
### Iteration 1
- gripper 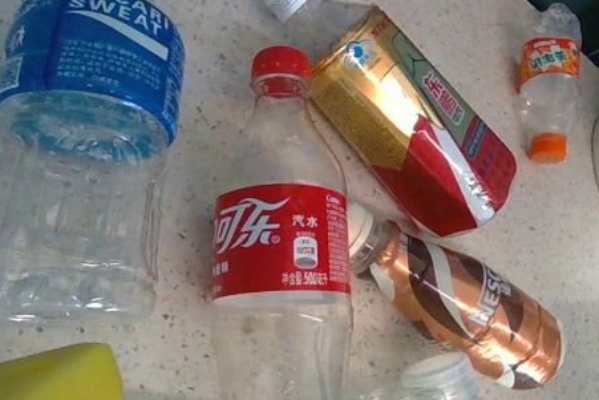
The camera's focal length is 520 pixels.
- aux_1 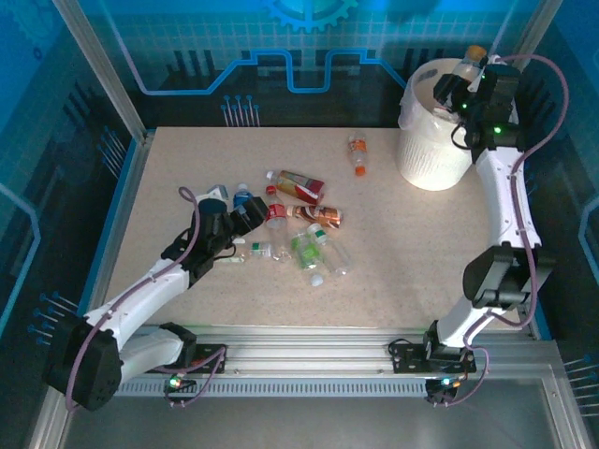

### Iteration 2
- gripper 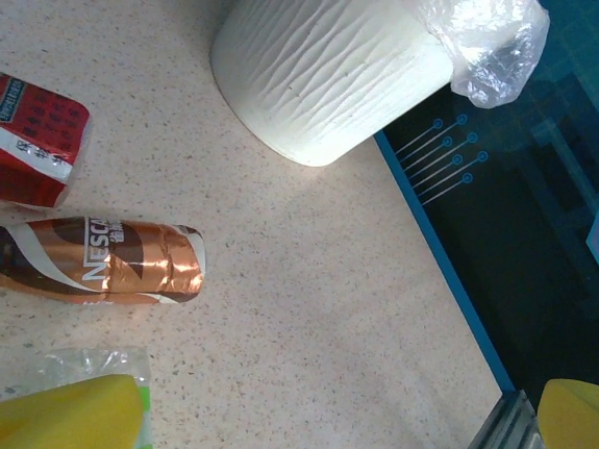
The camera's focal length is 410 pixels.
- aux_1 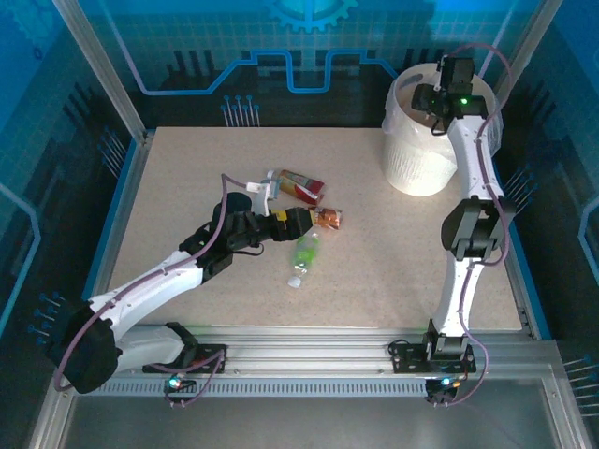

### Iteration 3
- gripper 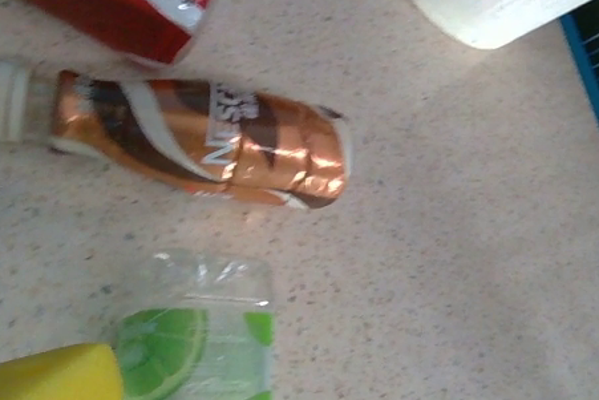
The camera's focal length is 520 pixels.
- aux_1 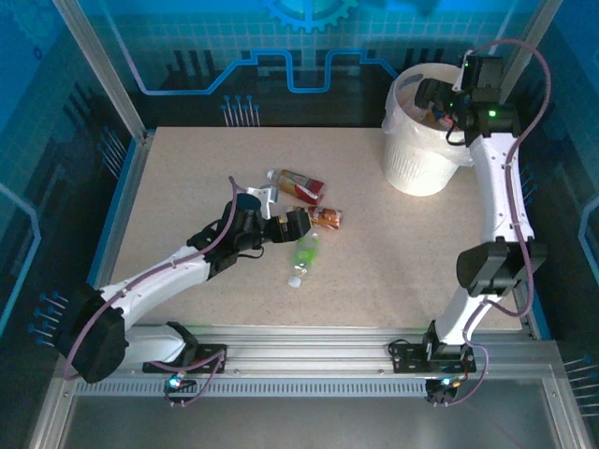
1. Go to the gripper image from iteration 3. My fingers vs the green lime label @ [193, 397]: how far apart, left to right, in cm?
6.5 centimeters left
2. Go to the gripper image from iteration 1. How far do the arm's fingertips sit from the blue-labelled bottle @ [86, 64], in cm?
14.7 centimeters
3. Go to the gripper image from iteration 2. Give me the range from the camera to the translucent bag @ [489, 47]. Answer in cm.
38.7 centimeters
